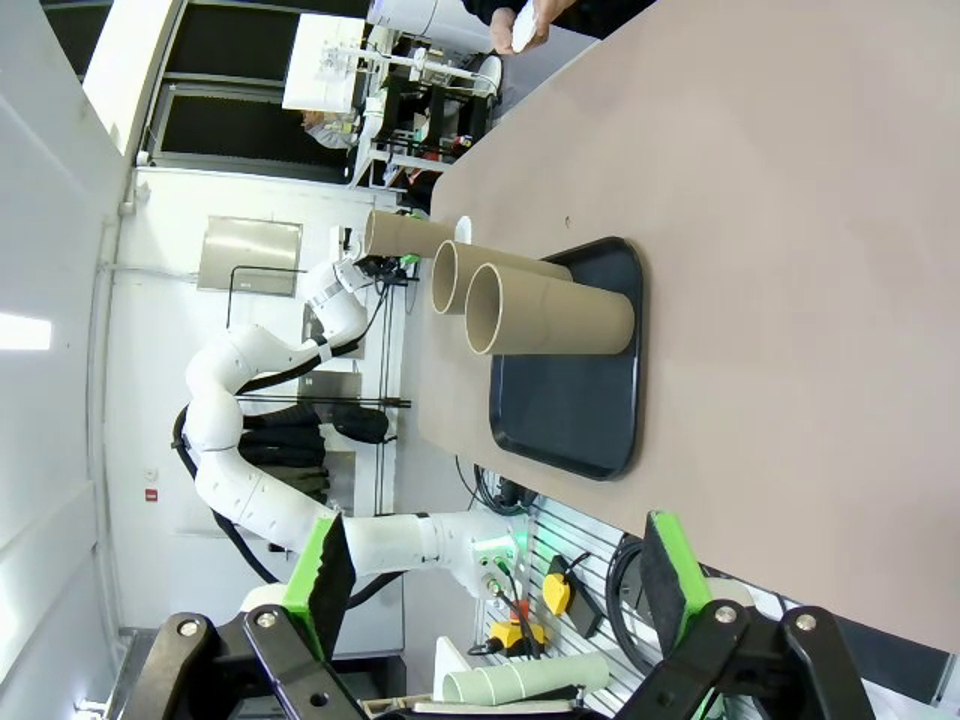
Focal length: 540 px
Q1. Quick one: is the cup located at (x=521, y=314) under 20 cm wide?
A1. yes

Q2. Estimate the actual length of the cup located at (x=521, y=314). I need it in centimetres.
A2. 17.0

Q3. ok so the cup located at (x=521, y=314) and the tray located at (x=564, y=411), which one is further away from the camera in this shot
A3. tray

